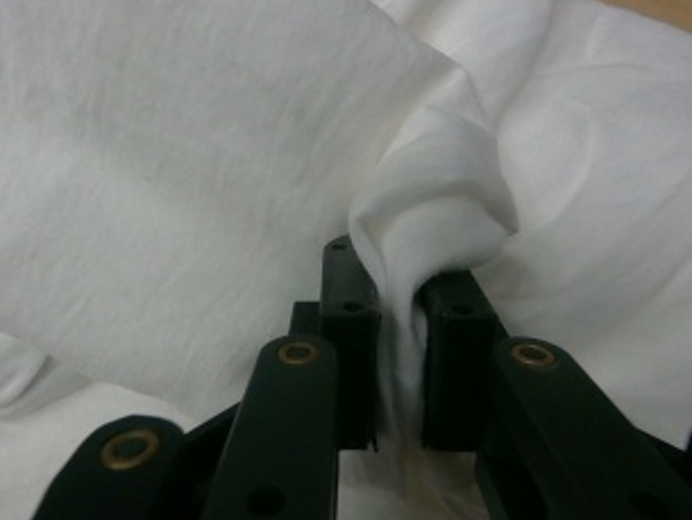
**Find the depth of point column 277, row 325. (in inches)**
It's 4.7 inches away.

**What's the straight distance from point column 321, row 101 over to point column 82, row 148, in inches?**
I'd say 2.8 inches.

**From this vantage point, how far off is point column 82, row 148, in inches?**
Estimated at 5.5 inches.

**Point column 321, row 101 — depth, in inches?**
Around 5.1 inches.

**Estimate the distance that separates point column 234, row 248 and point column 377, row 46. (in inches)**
About 2.6 inches apart.

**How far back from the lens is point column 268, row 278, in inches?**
It's about 4.9 inches away.

